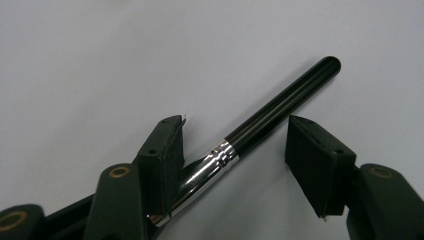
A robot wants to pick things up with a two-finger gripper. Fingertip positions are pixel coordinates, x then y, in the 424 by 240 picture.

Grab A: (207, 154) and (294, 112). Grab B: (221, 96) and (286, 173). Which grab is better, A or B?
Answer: B

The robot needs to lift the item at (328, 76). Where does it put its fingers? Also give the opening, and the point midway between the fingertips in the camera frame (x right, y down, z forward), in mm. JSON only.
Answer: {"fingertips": [[235, 101], [284, 154]], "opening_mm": 35, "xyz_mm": [23, 4, 108]}

